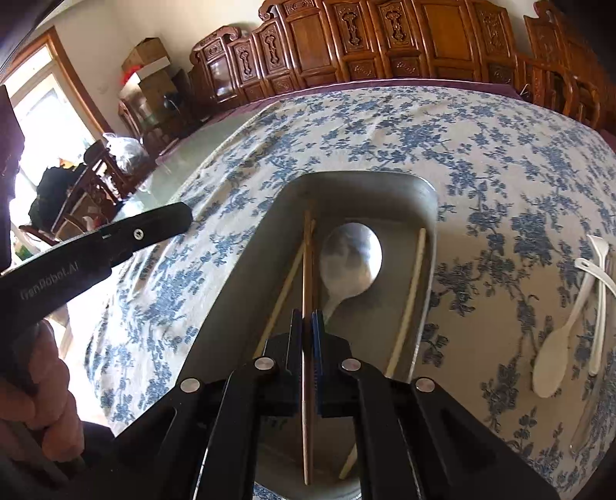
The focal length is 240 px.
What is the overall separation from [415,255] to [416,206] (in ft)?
0.125

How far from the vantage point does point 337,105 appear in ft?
1.383

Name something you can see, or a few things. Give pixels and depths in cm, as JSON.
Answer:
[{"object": "metal spoon", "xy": [348, 262], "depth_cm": 15.8}, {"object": "metal tray", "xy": [400, 184], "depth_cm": 16.1}, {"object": "blue floral tablecloth", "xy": [385, 127], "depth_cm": 30.9}]

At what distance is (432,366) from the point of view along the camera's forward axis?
125mm

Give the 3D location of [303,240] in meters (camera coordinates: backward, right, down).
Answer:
(-0.211, -0.003, -0.017)

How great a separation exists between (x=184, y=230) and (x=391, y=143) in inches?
10.94

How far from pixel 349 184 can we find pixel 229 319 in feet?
0.453

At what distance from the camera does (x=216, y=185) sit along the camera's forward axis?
363 mm

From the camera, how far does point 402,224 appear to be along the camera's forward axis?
0.621ft

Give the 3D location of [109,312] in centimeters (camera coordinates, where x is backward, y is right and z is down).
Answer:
(-27.6, -31.8, 8.6)

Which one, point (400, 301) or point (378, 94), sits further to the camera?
point (378, 94)

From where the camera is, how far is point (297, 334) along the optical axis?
0.101 metres

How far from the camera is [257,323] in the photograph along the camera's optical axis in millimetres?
178

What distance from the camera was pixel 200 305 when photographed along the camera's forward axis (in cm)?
21.9

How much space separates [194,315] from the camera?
0.702ft

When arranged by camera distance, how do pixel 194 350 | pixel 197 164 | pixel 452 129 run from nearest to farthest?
pixel 194 350 → pixel 452 129 → pixel 197 164

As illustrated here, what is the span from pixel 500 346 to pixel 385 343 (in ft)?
0.278

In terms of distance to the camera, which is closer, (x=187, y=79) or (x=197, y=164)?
(x=197, y=164)
